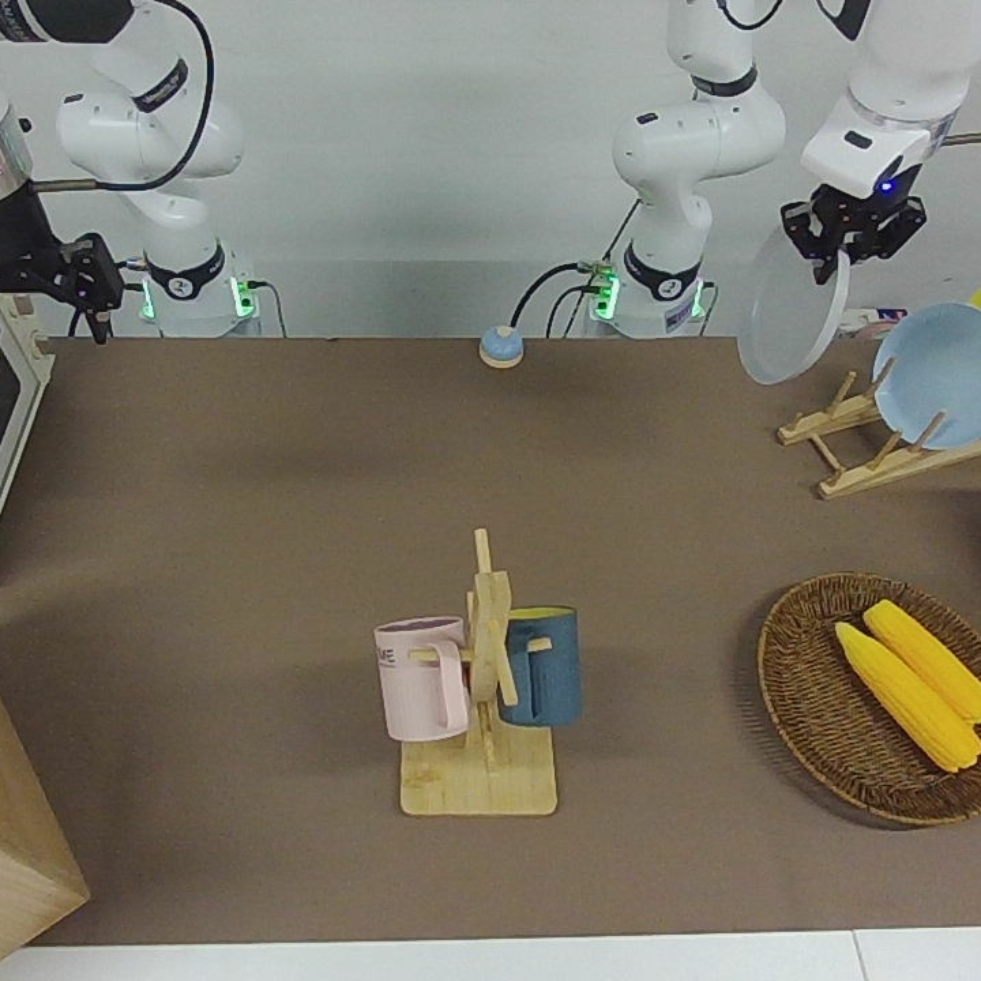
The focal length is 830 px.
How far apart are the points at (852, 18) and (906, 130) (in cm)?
9.7
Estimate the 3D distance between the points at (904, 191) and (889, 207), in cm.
1.7
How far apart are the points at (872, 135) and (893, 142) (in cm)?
1.7
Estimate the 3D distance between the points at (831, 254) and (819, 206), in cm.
6.7
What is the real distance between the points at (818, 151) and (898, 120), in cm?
6.0
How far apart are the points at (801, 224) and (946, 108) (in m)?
0.166
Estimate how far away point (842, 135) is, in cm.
68.6
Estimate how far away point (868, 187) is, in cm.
67.3
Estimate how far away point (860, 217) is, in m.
0.790
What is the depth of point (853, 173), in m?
0.676
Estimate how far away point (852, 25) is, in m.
0.661
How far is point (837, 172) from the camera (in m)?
0.682
